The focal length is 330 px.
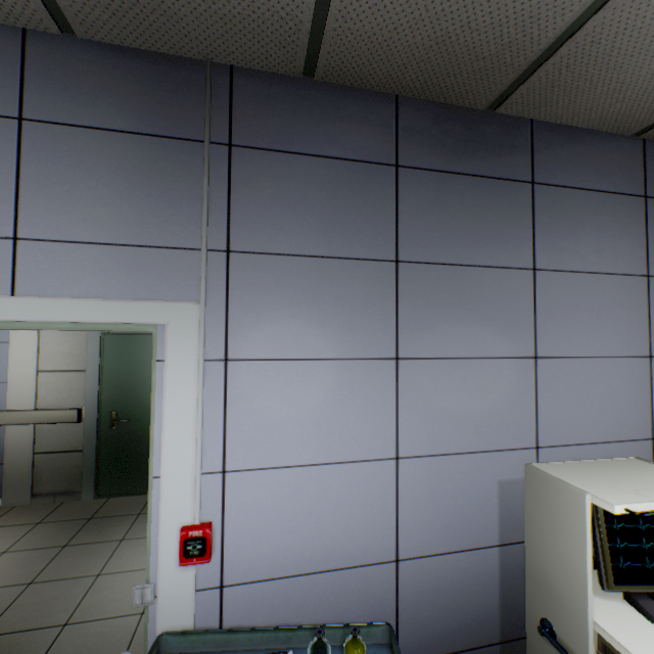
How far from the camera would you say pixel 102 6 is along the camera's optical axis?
1243 millimetres

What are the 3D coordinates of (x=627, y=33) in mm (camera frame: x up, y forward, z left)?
(1191, 1326, -1220)

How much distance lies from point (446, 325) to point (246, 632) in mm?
1570

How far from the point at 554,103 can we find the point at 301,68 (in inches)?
52.4

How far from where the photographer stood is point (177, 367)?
140cm

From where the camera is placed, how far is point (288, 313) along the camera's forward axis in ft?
4.99

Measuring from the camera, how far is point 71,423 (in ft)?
13.5

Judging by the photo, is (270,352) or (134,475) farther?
(134,475)

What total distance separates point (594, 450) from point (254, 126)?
2.49 m

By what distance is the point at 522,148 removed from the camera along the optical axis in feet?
5.98

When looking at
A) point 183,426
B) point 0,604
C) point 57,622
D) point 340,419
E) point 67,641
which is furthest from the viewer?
point 0,604

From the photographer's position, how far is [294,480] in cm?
150

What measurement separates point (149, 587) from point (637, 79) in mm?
3162

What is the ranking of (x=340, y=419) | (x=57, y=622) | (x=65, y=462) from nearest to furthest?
(x=340, y=419) < (x=57, y=622) < (x=65, y=462)

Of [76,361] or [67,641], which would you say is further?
[76,361]

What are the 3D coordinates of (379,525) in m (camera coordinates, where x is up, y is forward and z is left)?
(-0.96, 1.58, -0.25)

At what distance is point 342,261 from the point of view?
1.58 metres

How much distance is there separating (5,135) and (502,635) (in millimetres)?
3245

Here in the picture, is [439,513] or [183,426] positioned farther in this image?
[439,513]

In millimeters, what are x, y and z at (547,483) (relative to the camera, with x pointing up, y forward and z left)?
(-614, 1280, -862)

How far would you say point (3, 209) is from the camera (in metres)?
1.30

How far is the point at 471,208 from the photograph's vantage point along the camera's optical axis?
68.6 inches

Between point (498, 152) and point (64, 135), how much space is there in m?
2.07
